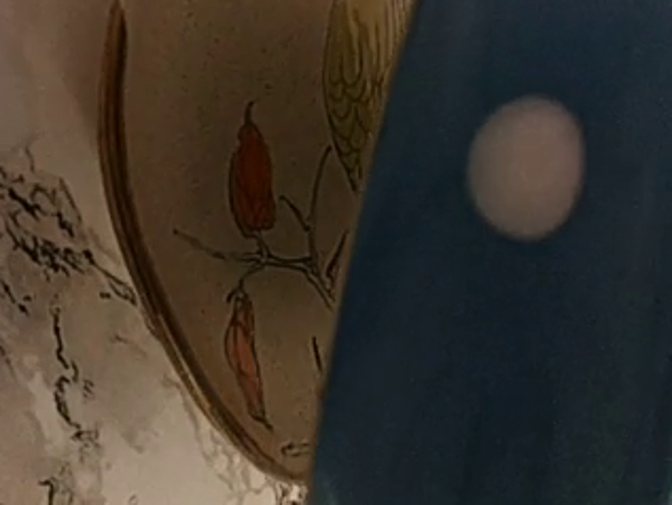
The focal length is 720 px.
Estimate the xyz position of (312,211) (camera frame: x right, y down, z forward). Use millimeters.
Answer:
(-6, -10, 175)

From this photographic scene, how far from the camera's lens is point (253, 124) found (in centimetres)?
15.0

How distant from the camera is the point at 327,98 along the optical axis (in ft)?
0.55

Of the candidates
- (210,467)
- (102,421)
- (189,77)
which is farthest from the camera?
(210,467)

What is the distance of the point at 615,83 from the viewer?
55 mm

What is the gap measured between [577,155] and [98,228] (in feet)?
0.35

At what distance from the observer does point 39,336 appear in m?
0.13

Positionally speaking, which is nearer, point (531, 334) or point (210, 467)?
point (531, 334)

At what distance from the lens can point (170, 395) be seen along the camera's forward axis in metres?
0.17

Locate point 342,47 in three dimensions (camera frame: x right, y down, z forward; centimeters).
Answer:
(0.1, -4.9, 16.6)

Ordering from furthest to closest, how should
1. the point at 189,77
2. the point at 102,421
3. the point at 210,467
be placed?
the point at 210,467
the point at 102,421
the point at 189,77

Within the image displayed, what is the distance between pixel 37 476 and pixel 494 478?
0.375ft

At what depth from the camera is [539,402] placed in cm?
5.6

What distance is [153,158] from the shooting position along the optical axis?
0.386 feet

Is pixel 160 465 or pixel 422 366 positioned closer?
pixel 422 366

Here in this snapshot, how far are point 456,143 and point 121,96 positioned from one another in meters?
0.06

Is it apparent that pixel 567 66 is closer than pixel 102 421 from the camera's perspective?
Yes

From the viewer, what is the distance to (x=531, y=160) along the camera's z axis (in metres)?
0.06

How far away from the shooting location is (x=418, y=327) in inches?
2.41

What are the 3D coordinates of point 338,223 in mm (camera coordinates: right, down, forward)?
(1, -7, 184)

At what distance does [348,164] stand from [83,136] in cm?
7.3

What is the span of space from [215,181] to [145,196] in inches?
1.14

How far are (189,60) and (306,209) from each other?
0.06 meters
